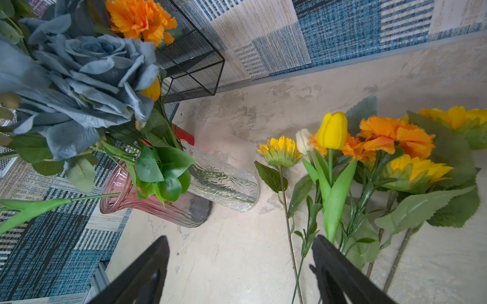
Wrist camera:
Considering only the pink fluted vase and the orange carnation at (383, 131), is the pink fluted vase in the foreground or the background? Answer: the background
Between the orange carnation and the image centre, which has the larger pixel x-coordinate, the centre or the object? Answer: the object
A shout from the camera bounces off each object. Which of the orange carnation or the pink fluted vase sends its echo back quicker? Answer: the orange carnation
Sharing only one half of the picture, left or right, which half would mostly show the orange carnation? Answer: right
